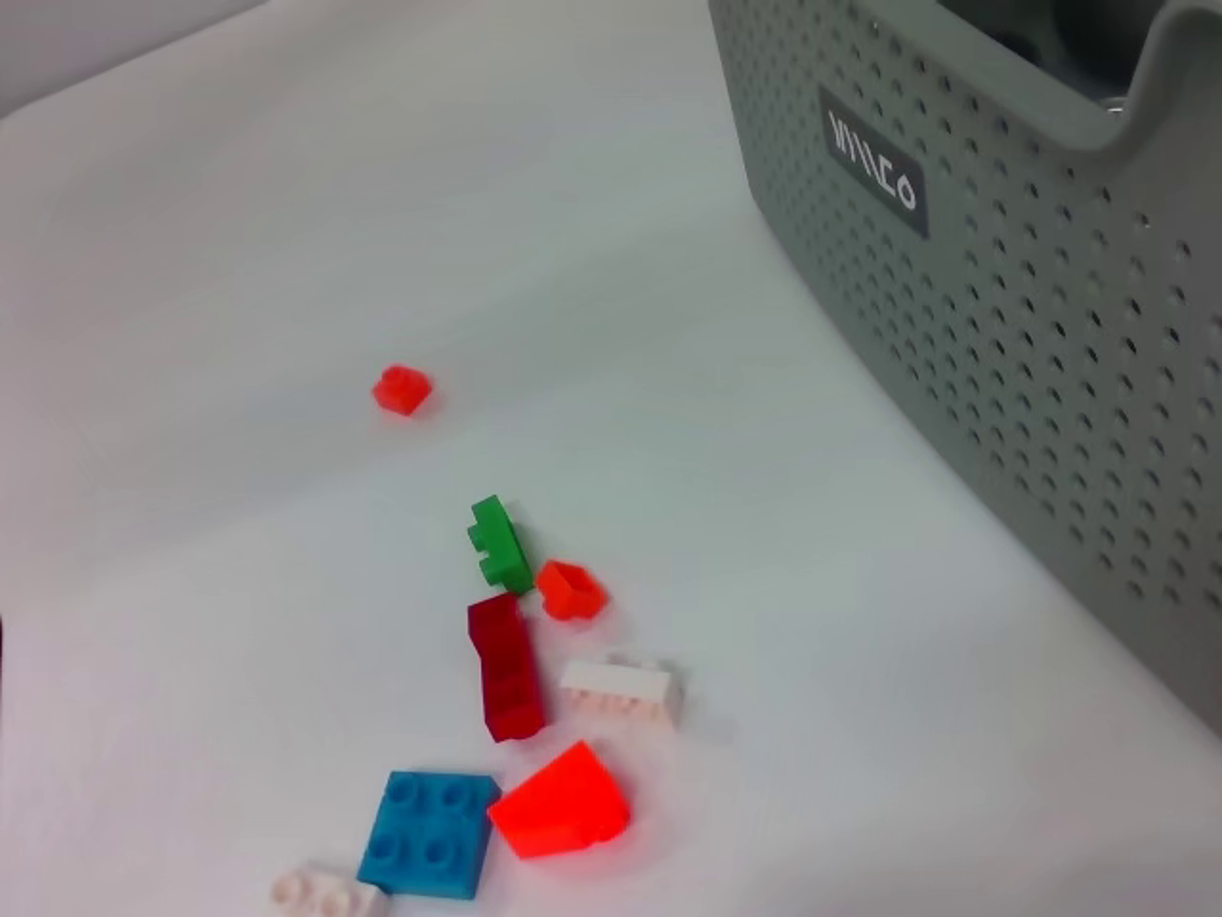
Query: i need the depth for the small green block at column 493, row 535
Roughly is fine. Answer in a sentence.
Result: I'd estimate 14 inches.
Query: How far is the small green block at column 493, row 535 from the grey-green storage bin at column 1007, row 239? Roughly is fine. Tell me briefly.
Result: approx 7 inches
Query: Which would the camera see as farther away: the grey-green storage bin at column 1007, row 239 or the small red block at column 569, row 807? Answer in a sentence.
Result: The small red block, it's more distant.
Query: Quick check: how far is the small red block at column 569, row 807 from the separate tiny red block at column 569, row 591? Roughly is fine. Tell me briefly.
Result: Roughly 3 inches in a straight line.
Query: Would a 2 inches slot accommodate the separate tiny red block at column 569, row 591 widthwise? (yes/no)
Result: yes
